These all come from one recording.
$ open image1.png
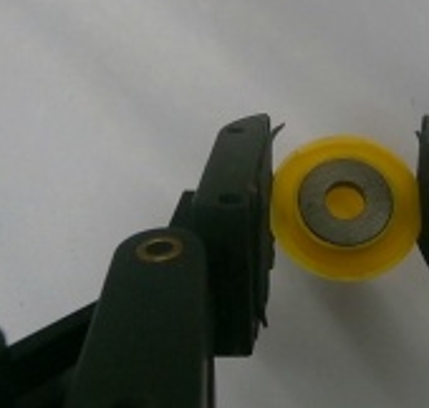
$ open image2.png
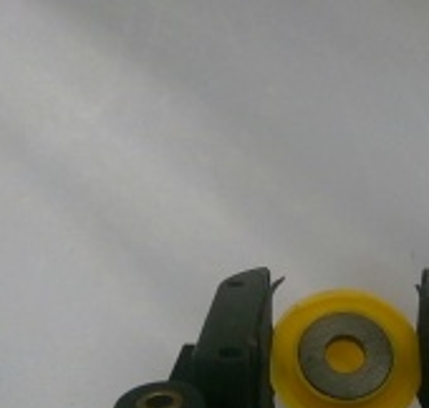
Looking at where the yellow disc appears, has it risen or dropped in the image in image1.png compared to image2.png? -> Risen
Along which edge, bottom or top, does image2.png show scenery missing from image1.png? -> Top
